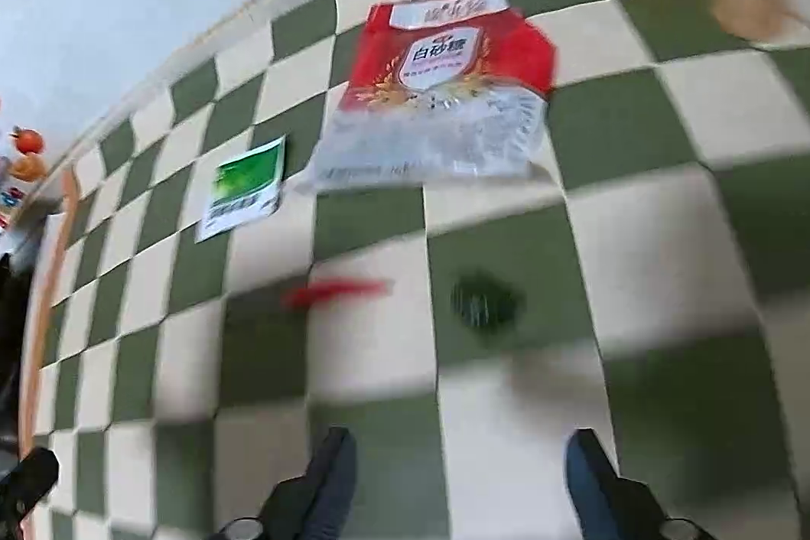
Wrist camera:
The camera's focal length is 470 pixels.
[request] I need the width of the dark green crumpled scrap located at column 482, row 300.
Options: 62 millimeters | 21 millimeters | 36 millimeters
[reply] 36 millimeters
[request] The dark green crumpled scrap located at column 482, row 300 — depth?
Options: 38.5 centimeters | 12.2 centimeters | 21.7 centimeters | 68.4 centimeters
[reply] 21.7 centimeters
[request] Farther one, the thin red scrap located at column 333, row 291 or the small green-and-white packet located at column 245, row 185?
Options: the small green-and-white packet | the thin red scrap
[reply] the small green-and-white packet
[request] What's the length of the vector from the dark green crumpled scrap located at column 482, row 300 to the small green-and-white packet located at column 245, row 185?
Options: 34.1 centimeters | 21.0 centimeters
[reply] 21.0 centimeters
